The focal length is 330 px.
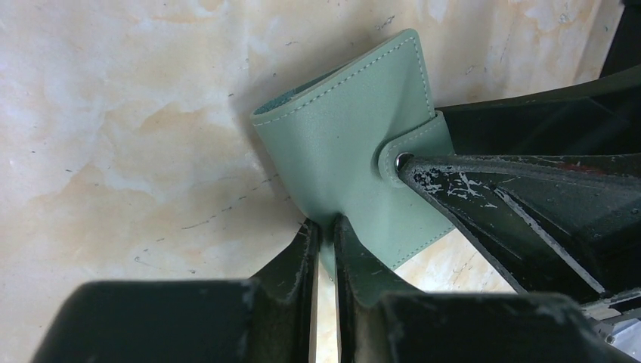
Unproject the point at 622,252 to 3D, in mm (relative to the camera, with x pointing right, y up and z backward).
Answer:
(101, -24, -110)

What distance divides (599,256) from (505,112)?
0.225ft

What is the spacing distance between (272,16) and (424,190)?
0.09m

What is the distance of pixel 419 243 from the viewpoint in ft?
0.55

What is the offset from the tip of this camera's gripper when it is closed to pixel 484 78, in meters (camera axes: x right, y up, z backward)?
(0.089, 0.077, -0.034)

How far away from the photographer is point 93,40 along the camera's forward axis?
0.10 m

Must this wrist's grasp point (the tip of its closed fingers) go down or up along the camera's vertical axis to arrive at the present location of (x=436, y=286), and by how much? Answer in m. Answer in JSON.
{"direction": "down", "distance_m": 0.052}

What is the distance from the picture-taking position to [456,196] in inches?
5.03

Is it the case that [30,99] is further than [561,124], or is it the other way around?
[561,124]

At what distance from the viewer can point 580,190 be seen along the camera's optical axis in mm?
103

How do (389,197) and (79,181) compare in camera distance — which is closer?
(79,181)

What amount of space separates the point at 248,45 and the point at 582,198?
0.12m

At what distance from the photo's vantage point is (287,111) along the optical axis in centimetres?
11.3

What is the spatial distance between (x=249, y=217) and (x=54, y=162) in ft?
0.22

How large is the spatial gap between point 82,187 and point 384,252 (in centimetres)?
12.5

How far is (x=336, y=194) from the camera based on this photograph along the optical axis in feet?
0.44

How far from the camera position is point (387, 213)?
151 millimetres

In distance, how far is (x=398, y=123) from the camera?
0.14 metres

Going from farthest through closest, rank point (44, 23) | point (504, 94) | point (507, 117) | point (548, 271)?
point (504, 94) > point (507, 117) > point (548, 271) > point (44, 23)

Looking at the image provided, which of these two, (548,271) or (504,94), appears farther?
(504,94)

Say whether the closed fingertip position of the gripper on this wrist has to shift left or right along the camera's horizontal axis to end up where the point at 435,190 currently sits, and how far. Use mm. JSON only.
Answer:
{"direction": "right", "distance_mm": 44}

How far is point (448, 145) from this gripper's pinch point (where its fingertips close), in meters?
0.07

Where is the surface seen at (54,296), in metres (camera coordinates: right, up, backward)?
(-0.093, -0.039, -0.110)

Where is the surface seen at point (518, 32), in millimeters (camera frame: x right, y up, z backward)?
(111, 86, -186)

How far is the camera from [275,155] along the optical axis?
0.12 m

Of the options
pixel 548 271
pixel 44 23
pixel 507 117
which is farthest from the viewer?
pixel 507 117

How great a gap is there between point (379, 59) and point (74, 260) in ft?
0.42
